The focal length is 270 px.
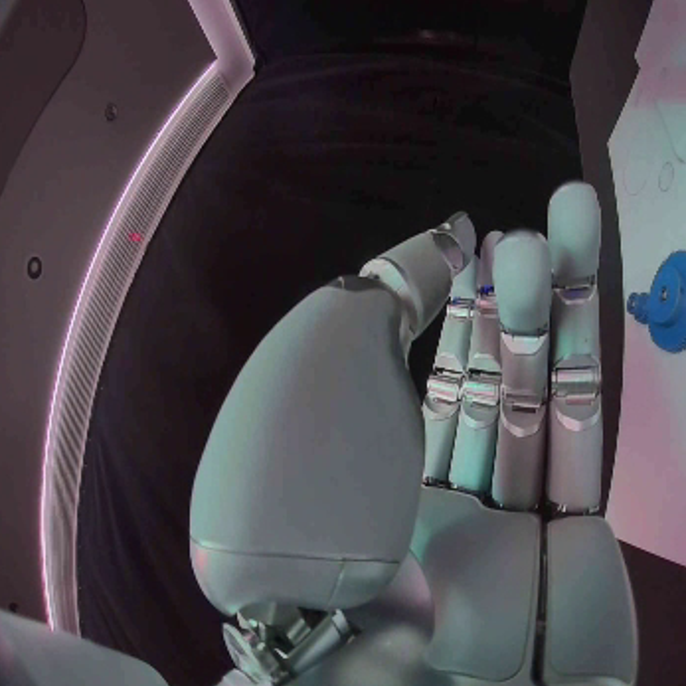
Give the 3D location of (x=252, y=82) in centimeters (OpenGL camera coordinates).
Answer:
(-51.5, 103.8, -110.1)

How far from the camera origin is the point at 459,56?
0.700 m

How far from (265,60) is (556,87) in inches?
52.61

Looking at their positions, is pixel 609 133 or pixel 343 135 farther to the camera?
pixel 343 135

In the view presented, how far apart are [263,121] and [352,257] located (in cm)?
71.9

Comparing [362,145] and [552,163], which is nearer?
[552,163]

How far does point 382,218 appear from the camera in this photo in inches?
25.65

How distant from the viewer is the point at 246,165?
2.970 ft

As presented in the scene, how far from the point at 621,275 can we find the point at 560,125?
26.36 inches

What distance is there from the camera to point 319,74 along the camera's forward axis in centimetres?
91.6

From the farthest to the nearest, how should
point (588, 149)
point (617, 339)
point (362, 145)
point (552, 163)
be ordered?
point (362, 145) > point (552, 163) > point (588, 149) > point (617, 339)

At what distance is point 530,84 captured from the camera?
58.3 cm

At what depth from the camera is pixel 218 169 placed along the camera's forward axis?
0.970 m

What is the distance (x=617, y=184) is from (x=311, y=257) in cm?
65.8

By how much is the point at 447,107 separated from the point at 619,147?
0.615 meters

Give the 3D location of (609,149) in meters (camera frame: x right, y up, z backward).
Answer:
(0.358, 0.220, -0.209)

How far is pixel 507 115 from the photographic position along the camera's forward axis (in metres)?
0.589

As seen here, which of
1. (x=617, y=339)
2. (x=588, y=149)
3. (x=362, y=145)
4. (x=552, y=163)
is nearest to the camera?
(x=617, y=339)

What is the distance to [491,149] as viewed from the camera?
0.584 m

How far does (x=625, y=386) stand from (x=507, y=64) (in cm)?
100.8

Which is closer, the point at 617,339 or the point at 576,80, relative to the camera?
the point at 617,339

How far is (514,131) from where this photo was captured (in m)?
0.569

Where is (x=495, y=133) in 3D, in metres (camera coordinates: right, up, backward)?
(0.414, 0.486, -0.590)
